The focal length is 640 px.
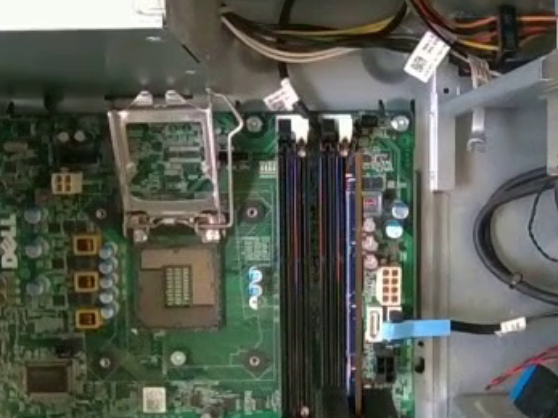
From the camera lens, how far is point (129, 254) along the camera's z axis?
31.6 centimetres

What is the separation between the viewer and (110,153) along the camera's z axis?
1.030ft

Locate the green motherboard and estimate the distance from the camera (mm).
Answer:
(68,299), 319 mm

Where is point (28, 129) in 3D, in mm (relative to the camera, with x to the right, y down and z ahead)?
(-122, -39, 314)

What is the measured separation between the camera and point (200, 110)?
0.945ft

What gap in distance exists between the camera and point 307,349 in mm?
313

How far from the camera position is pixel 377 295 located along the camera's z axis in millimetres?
307

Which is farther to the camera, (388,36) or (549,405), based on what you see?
(388,36)

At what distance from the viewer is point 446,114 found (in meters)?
0.310

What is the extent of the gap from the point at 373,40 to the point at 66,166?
162 mm

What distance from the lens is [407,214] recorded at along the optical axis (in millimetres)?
307

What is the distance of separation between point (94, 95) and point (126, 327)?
0.114 meters

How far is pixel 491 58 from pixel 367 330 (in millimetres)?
141

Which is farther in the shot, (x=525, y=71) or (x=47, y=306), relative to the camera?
(x=47, y=306)

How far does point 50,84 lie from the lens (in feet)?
0.916

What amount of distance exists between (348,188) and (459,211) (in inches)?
2.51

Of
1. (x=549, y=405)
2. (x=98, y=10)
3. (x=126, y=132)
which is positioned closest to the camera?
(x=98, y=10)

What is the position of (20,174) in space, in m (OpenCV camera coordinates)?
(-0.126, -0.017, 0.316)
